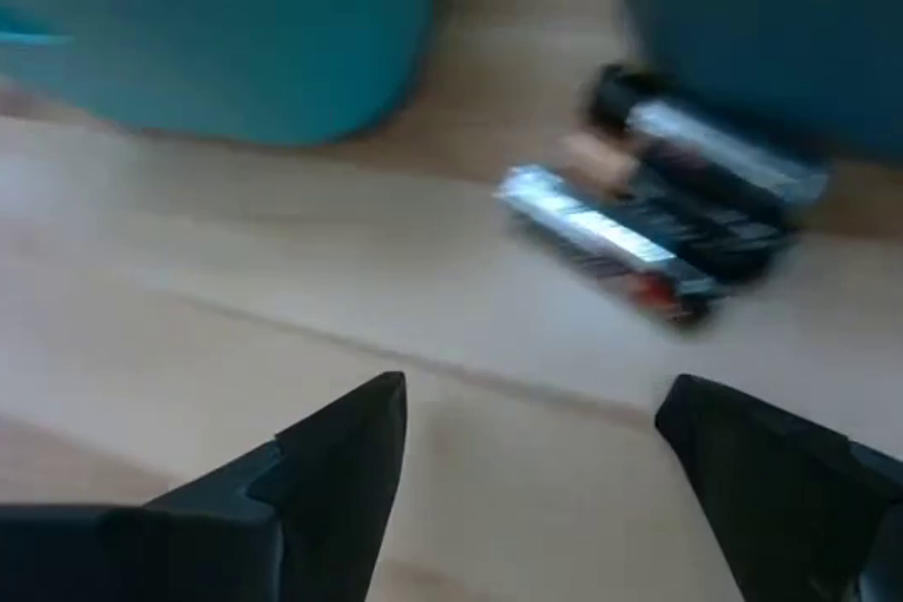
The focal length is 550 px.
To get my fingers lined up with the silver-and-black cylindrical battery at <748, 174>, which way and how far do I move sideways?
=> Right by 0.033 meters
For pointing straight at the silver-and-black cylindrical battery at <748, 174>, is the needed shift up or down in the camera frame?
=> Up
